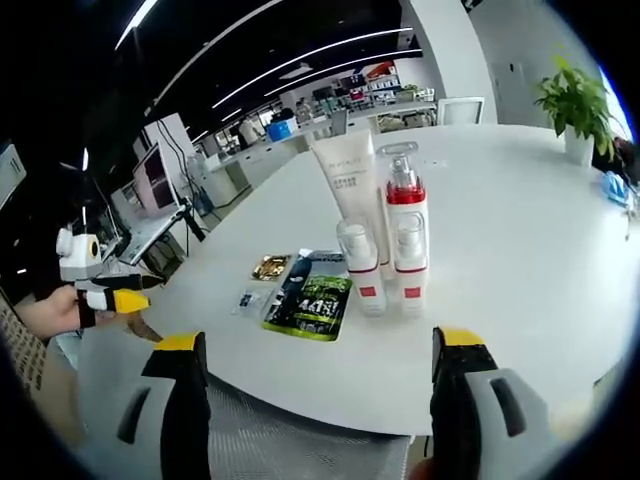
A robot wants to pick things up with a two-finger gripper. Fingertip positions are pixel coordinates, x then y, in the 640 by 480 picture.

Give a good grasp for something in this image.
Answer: [[336, 251], [387, 247]]

